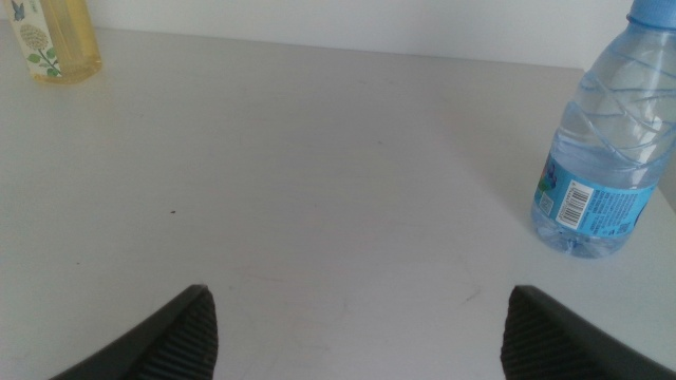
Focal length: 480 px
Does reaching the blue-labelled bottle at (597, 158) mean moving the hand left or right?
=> right
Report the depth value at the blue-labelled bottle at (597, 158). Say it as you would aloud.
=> eleven inches
